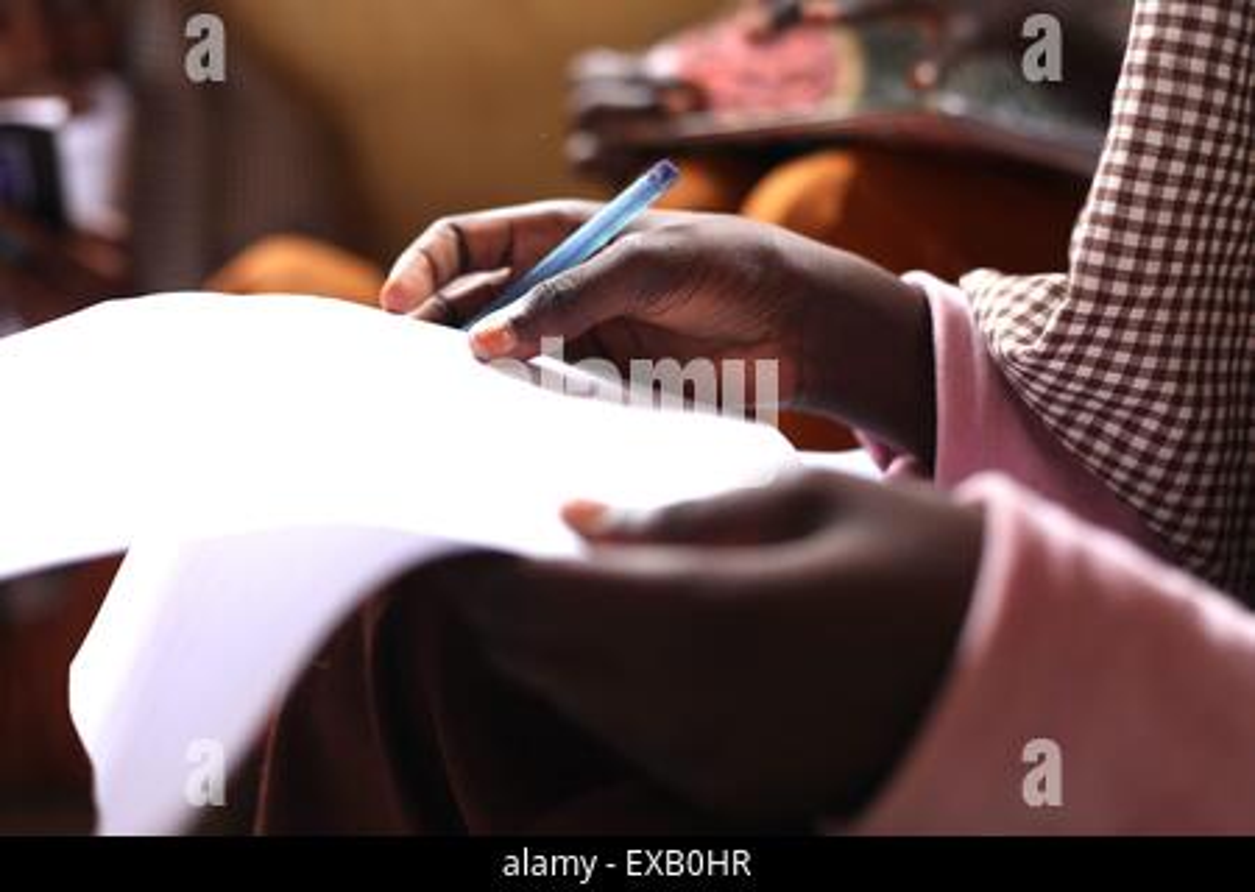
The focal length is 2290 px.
- Tell me the depth offset from pixel (1136, 628) to pixel (921, 411).
A) 11.8 centimetres B) 32.7 centimetres C) 19.6 centimetres D) 54.4 centimetres
- C)
- i need the depth for the blue pen near (592, 232)
A) 67.1 centimetres B) 121.6 centimetres C) 37.0 centimetres
- A)
- Roughly how far is pixel (921, 411) from the blue pen near (592, 232) in the actual scene?
A) 21.6 centimetres B) 11.3 centimetres
- B)
